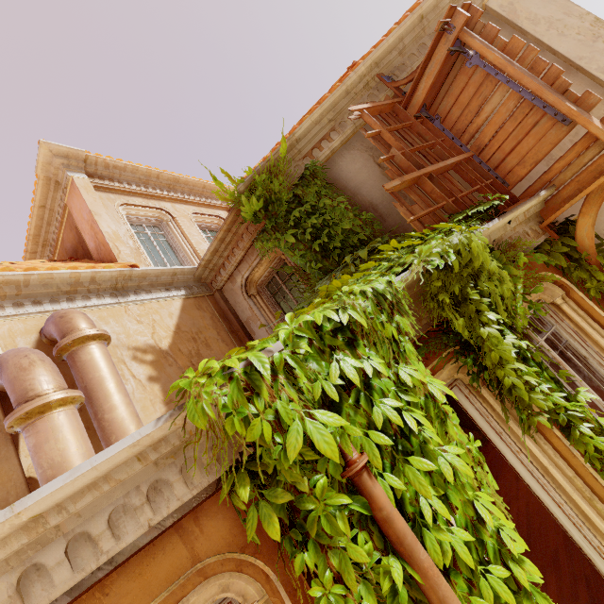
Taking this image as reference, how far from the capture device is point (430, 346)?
131 inches

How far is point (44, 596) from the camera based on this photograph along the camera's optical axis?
1.73m

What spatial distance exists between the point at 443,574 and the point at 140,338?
5835mm

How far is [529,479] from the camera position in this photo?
10.8ft

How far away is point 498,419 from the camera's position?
3389mm

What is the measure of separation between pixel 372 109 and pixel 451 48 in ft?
4.39

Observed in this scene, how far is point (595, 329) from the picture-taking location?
4289 millimetres

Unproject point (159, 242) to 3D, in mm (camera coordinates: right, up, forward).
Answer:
(-4180, 1752, 8828)

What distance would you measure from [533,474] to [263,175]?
6.19 metres

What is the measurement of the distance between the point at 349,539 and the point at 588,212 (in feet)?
17.0

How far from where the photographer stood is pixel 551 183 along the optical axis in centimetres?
453

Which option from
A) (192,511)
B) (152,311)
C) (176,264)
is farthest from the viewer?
(176,264)

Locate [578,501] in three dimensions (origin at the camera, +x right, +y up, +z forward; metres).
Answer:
(2.79, -2.01, 3.04)

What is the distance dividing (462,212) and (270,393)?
358 centimetres

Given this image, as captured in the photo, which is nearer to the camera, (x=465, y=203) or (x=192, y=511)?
(x=192, y=511)

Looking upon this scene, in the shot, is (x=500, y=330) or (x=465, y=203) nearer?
(x=500, y=330)

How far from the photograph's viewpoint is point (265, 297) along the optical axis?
24.7ft

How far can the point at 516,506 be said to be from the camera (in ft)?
20.1

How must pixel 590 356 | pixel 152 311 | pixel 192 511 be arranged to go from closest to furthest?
pixel 192 511 → pixel 590 356 → pixel 152 311

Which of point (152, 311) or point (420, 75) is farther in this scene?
point (152, 311)

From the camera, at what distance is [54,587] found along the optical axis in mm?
1766

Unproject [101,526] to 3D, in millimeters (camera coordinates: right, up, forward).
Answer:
(-1268, -1417, 1909)

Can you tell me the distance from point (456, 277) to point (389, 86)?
452cm
